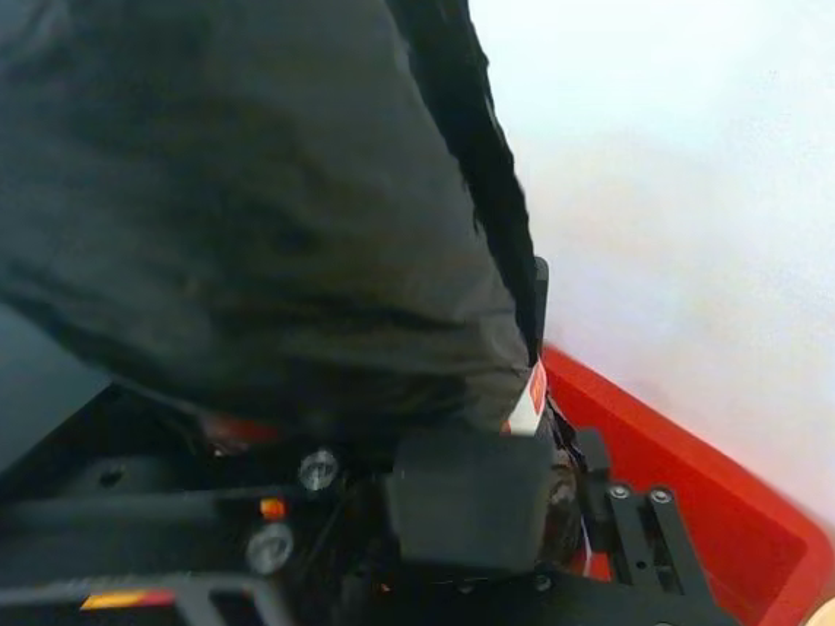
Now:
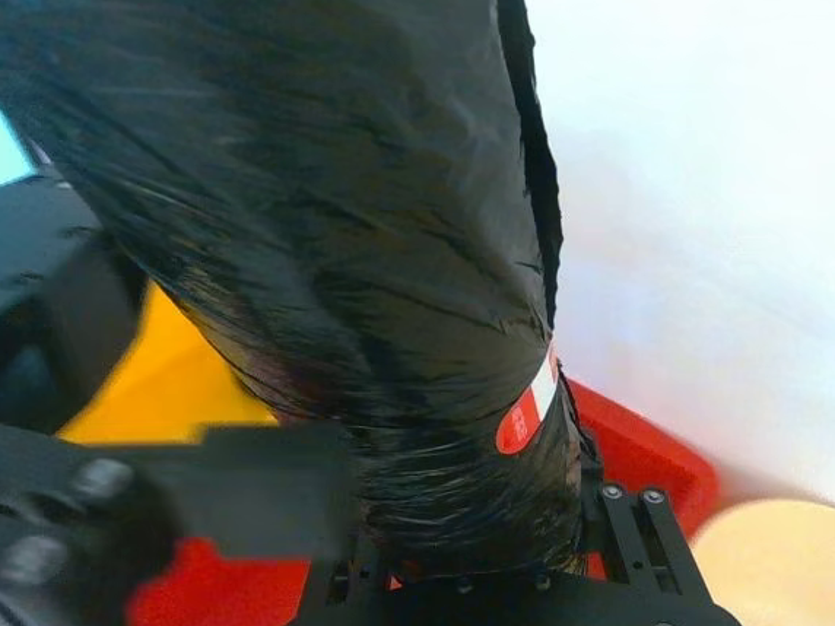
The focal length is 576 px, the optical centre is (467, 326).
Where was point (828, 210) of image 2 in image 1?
out of view
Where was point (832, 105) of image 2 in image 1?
out of view
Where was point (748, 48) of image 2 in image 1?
out of view
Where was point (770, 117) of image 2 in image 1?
out of view
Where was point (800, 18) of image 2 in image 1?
out of view
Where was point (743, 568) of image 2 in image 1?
out of view
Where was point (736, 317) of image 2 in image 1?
out of view
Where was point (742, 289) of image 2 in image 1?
out of view
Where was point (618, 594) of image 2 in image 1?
on the gripper
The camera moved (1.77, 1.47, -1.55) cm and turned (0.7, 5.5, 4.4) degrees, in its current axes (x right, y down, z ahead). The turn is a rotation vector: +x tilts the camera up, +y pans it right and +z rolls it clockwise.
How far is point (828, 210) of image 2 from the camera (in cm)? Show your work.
In image 1: out of view, so can't triangulate
Estimated depth ≈ 17.6 cm
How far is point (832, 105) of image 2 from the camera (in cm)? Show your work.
In image 1: out of view, so can't triangulate
Estimated depth ≈ 16.0 cm
